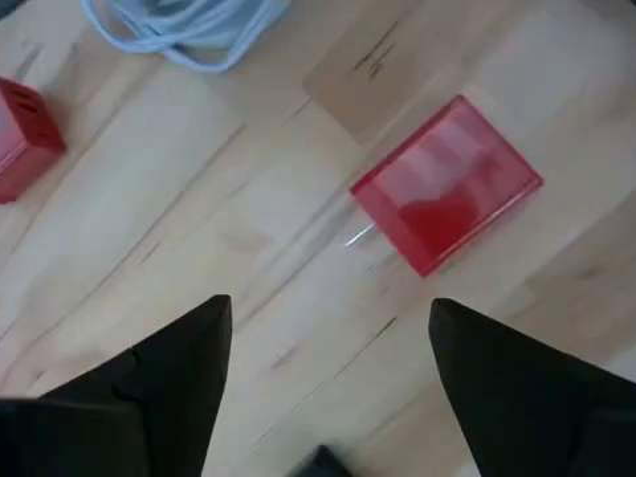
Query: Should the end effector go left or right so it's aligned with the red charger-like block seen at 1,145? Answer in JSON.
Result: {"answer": "left"}
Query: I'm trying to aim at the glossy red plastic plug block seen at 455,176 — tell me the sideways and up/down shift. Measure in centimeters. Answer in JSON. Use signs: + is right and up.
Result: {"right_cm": 5.2, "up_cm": 2.1}
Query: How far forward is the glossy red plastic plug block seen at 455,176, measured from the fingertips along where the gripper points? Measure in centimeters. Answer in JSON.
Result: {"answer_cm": 6.8}
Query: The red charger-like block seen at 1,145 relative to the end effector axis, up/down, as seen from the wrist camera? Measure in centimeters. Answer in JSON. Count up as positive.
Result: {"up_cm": 2.4}
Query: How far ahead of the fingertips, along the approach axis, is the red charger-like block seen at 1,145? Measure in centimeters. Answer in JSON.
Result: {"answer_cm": 13.3}
